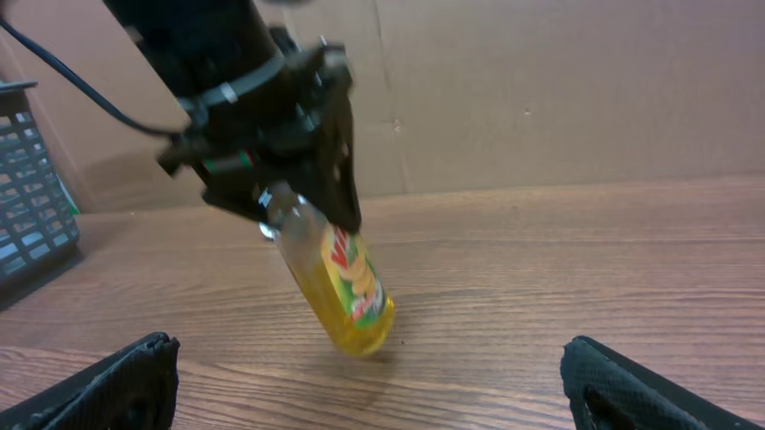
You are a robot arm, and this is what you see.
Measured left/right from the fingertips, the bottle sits 1.4 in to the left.
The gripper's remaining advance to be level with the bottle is 5.4 in.
